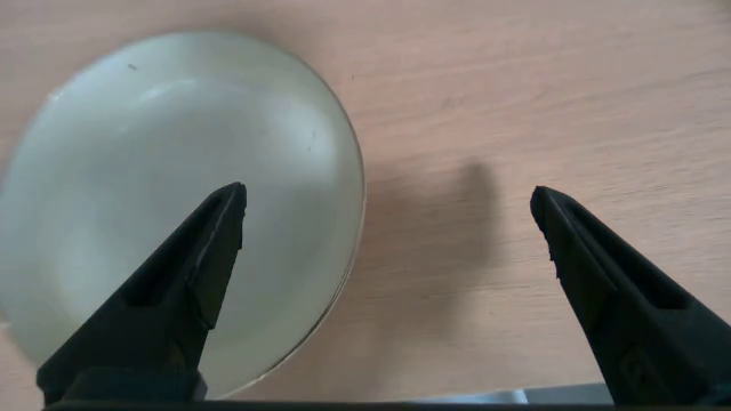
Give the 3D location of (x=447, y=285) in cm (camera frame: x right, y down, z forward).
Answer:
(3.5, 3.4, 15.8)

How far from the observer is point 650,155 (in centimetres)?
16.7

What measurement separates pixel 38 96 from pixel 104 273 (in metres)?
0.12

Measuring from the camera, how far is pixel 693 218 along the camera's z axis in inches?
6.20

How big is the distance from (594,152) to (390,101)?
0.10m

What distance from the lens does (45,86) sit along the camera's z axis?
0.683 feet

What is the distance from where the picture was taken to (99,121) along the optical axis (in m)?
0.19

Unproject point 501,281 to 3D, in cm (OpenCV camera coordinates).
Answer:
(5.7, 3.2, 15.6)

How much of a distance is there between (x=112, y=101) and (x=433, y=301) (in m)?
0.19

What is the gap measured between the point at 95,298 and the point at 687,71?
11.57 inches

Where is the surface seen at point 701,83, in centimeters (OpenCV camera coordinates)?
(15.8, -5.7, 17.6)

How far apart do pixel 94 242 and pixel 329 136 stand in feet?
0.40

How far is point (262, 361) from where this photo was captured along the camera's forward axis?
5.71 inches

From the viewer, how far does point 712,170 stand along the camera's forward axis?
163 millimetres

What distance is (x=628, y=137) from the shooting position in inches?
6.71

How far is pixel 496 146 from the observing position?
0.17m

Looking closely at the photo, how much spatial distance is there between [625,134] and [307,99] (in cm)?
14.9

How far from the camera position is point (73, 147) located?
7.62 inches
